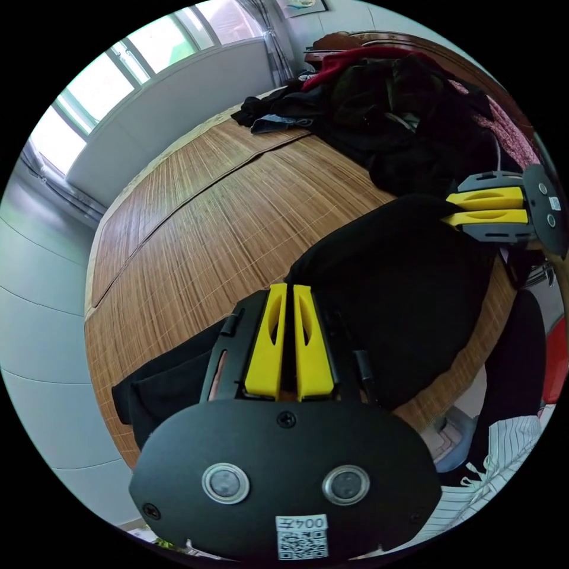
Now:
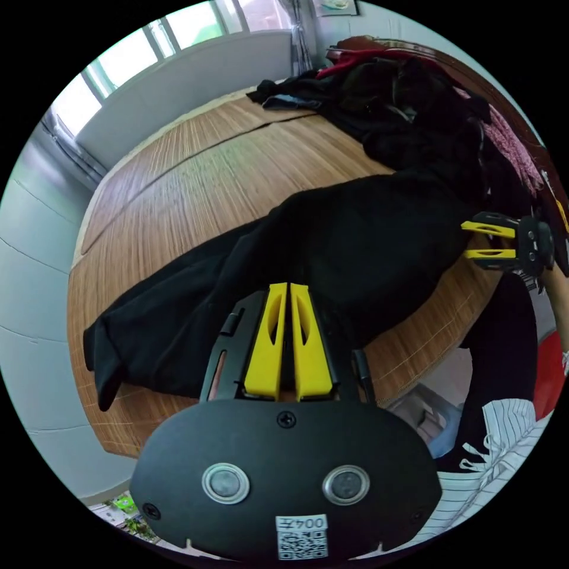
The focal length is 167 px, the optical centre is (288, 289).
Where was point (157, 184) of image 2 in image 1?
[156, 237]
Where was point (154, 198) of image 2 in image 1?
[156, 256]
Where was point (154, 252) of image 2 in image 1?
[169, 321]
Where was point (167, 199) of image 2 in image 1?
[169, 257]
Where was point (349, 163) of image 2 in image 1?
[355, 198]
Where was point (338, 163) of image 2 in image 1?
[342, 200]
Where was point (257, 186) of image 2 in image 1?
[260, 243]
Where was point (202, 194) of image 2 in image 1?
[204, 253]
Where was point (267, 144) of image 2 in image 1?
[262, 183]
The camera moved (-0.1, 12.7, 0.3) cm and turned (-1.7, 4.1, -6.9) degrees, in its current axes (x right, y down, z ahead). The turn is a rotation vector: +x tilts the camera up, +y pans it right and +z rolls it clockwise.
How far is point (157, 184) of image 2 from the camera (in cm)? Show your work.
In image 1: (156, 237)
Lens distortion: too large to triangulate
Depth by eye ≈ 43.1 cm
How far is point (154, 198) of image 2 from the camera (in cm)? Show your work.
In image 1: (156, 256)
Lens distortion: too large to triangulate
Depth by eye ≈ 41.1 cm
